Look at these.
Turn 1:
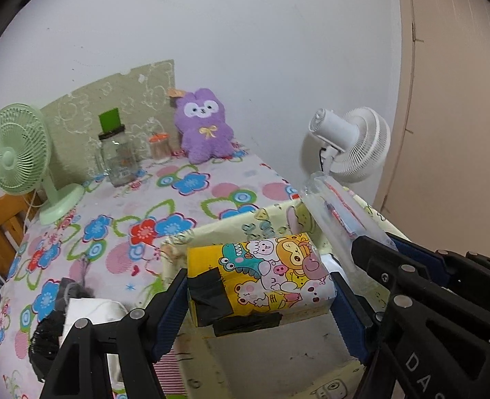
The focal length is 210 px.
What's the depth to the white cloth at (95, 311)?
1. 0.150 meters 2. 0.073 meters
1. 0.150 meters
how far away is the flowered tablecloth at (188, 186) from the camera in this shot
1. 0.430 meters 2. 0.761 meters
1. 0.430 meters
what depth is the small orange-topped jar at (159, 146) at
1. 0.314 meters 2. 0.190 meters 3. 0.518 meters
3. 0.518 meters
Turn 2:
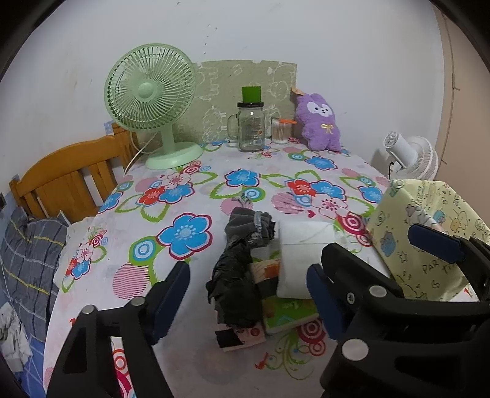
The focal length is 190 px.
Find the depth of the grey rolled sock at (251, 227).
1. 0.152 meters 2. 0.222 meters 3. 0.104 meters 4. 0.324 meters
2. 0.222 meters
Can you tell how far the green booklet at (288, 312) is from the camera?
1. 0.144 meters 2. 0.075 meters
1. 0.144 meters
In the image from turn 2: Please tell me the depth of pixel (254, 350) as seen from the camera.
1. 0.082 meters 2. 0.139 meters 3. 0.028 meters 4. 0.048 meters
2. 0.139 meters
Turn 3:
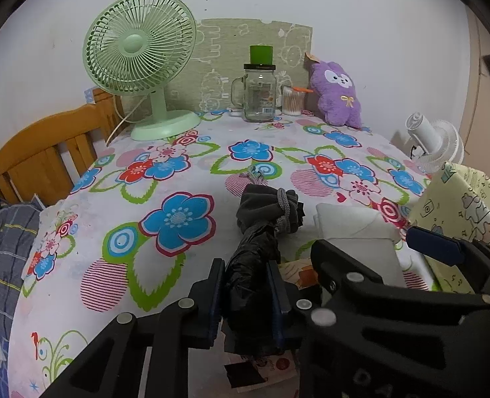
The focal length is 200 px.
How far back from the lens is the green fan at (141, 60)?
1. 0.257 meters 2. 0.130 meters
1. 0.257 meters
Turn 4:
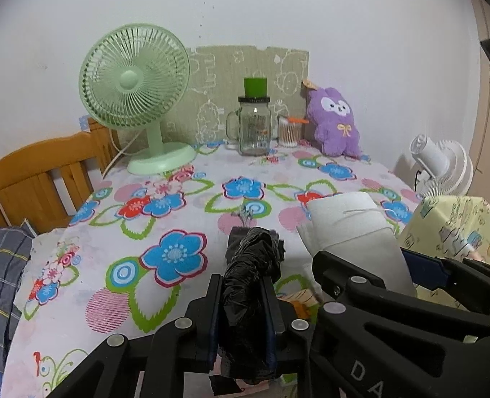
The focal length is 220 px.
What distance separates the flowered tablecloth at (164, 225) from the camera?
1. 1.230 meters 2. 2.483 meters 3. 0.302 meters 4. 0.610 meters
3. 0.302 meters
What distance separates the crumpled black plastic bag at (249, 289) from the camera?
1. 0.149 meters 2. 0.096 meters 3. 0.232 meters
2. 0.096 meters
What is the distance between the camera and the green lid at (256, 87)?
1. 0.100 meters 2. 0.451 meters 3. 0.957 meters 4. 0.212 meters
2. 0.451 meters
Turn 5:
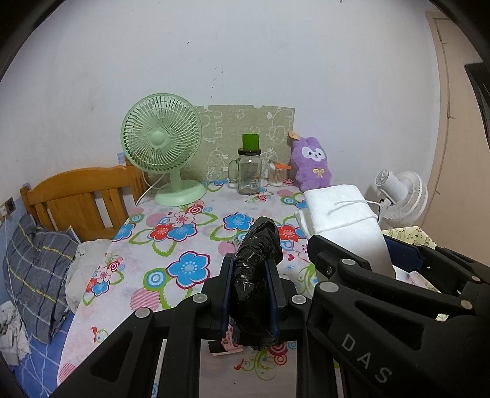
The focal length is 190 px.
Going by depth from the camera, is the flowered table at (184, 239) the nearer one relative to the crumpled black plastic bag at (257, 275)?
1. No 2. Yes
1. No
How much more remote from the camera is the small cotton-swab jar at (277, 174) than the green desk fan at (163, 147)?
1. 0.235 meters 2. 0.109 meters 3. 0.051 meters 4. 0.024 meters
1. 0.235 meters
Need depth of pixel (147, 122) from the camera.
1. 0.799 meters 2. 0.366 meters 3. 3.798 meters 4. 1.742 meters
2. 0.366 meters
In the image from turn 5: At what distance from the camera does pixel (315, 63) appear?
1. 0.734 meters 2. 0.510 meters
2. 0.510 meters
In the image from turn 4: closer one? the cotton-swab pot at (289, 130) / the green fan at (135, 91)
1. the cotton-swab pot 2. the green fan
2. the green fan
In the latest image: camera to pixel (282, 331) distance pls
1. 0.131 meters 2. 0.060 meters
2. 0.060 meters
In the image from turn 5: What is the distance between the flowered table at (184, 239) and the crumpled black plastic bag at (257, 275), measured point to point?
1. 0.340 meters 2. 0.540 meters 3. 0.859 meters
1. 0.340 meters
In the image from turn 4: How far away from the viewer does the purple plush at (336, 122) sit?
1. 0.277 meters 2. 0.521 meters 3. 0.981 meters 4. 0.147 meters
2. 0.521 meters
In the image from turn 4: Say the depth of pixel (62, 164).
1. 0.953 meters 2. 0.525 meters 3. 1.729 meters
2. 0.525 meters
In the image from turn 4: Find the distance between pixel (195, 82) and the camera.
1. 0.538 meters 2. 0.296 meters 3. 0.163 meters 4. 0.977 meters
1. 0.538 meters
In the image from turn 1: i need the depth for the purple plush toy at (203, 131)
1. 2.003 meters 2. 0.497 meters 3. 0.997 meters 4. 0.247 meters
2. 0.497 meters
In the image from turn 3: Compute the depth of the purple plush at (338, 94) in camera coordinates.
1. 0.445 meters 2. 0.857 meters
1. 0.445 meters
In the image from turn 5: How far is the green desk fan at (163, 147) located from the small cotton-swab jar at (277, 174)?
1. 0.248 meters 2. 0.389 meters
2. 0.389 meters
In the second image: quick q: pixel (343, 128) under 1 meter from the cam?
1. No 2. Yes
2. Yes
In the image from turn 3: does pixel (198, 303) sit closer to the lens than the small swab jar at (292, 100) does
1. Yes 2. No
1. Yes
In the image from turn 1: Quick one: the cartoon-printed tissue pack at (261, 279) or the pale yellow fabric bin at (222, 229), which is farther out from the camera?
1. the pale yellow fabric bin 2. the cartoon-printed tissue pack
1. the pale yellow fabric bin
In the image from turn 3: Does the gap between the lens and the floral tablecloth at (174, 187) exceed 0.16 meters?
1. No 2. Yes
2. Yes
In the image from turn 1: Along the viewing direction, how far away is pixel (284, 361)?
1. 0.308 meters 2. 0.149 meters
2. 0.149 meters
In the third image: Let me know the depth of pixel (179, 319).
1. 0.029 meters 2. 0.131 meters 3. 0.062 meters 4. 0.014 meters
3. 0.062 meters
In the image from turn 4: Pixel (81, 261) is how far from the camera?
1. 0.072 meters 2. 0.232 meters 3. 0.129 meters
2. 0.232 meters
